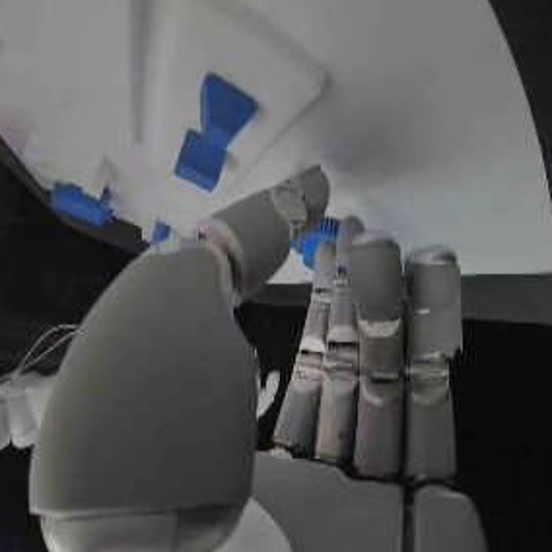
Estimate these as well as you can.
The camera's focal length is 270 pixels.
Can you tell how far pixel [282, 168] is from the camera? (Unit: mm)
~138 mm
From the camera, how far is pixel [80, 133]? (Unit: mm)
~135 mm
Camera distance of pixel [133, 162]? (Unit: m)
~0.170 m
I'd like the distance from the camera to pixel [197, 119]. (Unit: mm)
~109 mm
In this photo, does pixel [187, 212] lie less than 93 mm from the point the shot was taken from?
no
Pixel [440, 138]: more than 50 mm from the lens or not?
yes
